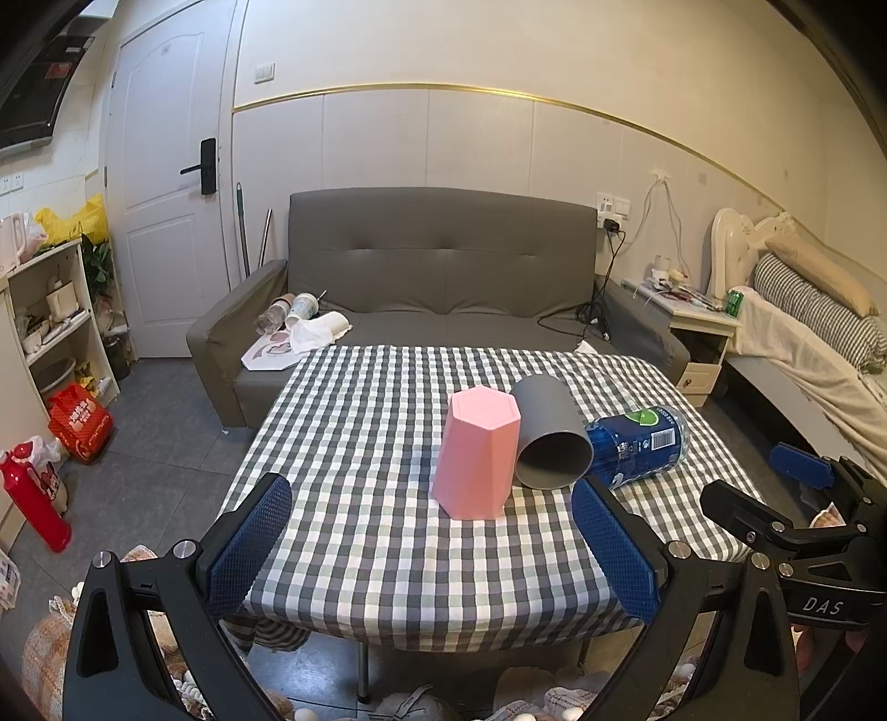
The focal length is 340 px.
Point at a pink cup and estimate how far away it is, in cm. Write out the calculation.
Location: (472, 481)
Opposite edges: (441, 446), (514, 462)
Size in the image = √((514 - 441)² + (462 - 446)²) = 75 px
Actual size ≈ 5.6 cm
Distance from the camera = focal length · actual size / size in the image = 340 · 5.6 / 75 = 25.4 cm
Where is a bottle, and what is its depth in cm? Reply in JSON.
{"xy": [638, 444], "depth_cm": 25.7}
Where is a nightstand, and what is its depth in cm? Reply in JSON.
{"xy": [703, 329], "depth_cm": 100.8}
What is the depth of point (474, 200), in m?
1.08
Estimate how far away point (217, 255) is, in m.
1.21
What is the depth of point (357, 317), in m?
1.15
